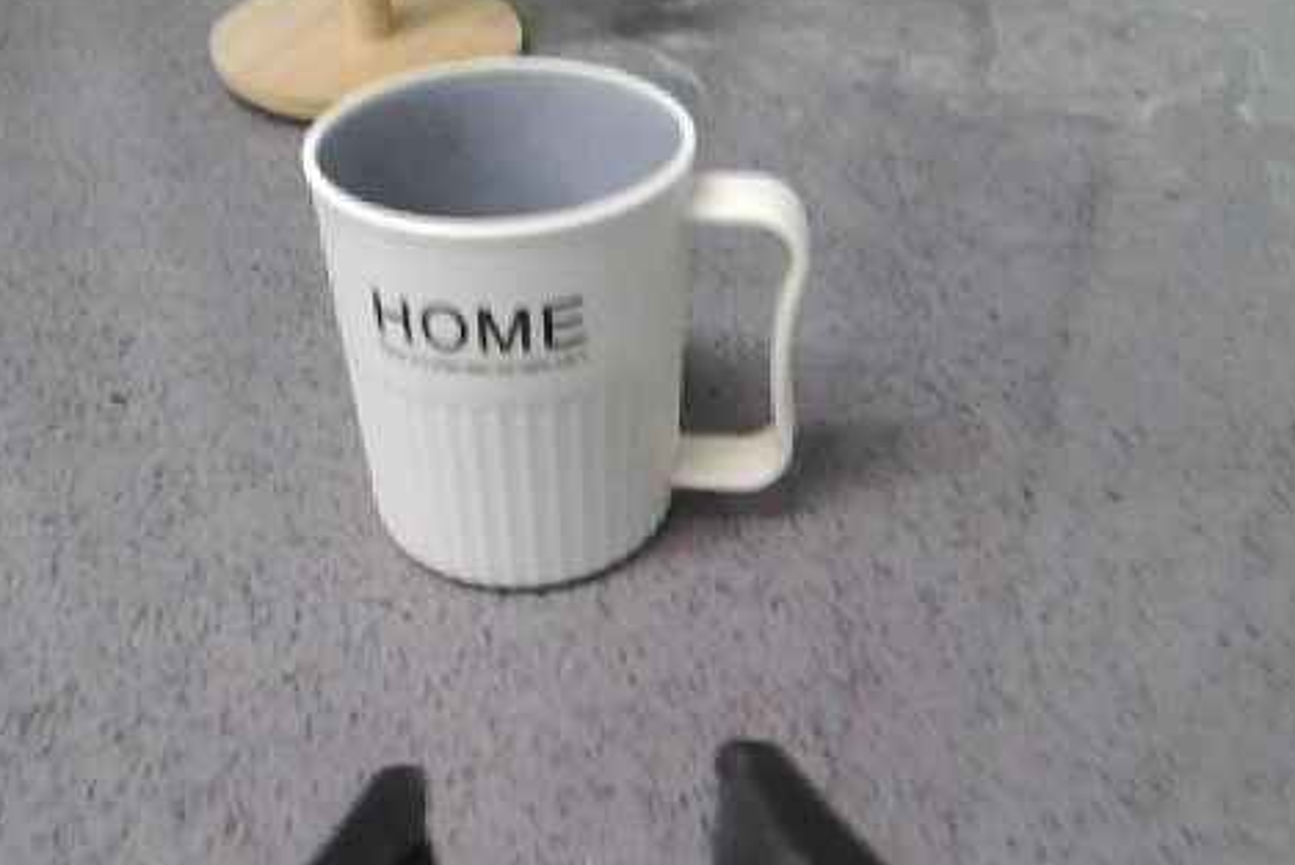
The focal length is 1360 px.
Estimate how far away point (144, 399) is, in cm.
38.7
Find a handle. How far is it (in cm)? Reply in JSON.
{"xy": [746, 460], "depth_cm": 33.4}
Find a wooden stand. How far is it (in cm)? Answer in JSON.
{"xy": [294, 45], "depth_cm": 55.3}
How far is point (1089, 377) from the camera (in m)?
0.383
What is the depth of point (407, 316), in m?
0.277
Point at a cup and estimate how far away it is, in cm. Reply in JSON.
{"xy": [520, 377], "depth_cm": 28.1}
